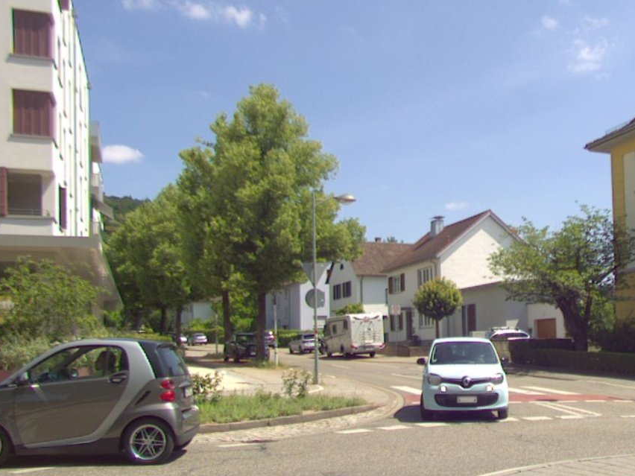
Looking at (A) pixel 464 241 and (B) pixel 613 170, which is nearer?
(B) pixel 613 170

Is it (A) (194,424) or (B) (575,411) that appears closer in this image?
(A) (194,424)

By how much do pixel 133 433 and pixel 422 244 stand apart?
178 feet

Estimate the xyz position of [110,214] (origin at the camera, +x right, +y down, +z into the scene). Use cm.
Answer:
(-1261, -127, 4975)

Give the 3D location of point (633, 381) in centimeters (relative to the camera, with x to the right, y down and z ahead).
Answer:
(1039, 455, 2301)

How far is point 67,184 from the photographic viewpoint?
3480 centimetres

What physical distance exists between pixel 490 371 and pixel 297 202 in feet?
72.6

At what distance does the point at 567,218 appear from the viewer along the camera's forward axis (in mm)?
29930

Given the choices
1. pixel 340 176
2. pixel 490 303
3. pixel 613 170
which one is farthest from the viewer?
pixel 490 303

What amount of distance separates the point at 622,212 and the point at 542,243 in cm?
434

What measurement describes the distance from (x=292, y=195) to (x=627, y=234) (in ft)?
51.0

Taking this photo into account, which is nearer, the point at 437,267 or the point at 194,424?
the point at 194,424

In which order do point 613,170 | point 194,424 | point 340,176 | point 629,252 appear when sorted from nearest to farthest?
point 194,424
point 629,252
point 613,170
point 340,176

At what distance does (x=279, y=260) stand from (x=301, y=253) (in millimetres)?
1023

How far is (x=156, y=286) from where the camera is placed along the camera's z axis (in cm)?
6832

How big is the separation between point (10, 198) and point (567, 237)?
2200 centimetres

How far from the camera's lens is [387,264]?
241ft

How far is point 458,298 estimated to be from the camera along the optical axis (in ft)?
148

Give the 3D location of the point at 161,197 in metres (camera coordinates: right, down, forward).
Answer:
(-13.54, -3.30, 70.59)

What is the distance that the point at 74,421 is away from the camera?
30.5 feet

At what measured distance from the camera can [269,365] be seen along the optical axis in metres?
33.0

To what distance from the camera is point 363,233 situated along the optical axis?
36255mm

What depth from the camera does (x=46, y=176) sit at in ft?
97.5
